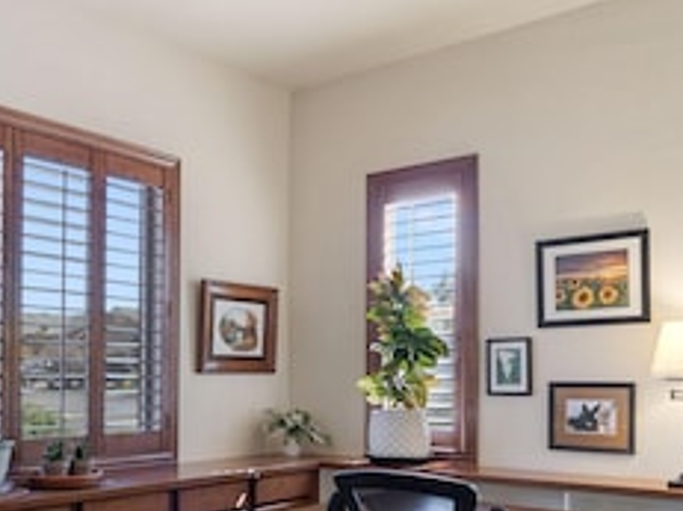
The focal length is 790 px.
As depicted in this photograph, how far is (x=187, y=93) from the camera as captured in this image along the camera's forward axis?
4574 millimetres

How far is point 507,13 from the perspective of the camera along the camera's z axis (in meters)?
4.20

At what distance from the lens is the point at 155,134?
4350mm

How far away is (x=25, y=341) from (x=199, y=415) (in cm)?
115

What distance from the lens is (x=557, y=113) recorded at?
13.5ft

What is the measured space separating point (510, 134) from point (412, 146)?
59cm

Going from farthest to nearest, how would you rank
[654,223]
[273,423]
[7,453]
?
1. [273,423]
2. [654,223]
3. [7,453]

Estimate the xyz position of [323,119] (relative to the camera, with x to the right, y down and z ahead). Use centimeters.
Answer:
(-12, -78, 506)

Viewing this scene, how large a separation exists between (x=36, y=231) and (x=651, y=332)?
285cm

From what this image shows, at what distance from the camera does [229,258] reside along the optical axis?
4.68m

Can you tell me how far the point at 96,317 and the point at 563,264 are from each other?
2.31 m

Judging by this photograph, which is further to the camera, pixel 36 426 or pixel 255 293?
pixel 255 293

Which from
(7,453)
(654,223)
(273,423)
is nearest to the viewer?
(7,453)

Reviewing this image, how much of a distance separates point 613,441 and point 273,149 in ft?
8.76

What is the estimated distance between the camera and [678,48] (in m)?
3.80

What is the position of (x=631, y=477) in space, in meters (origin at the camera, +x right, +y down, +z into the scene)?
(1.32, 1.03, 3.54)

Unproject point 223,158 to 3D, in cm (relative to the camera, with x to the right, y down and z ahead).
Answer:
(-69, -52, 473)

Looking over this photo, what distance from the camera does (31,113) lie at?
376cm

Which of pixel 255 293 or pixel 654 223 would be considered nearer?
pixel 654 223

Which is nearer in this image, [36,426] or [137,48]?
[36,426]

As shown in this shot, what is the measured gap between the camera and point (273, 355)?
15.8ft

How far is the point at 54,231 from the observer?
149 inches

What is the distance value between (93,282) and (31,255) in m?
0.36
